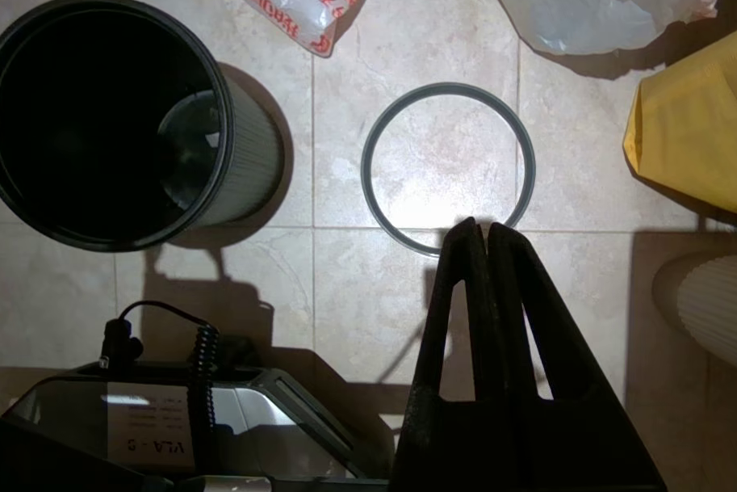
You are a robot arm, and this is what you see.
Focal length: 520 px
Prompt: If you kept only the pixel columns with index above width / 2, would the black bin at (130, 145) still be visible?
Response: No.

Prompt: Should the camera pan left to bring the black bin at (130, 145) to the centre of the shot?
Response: Yes.

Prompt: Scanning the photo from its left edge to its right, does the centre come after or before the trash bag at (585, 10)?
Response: Before.

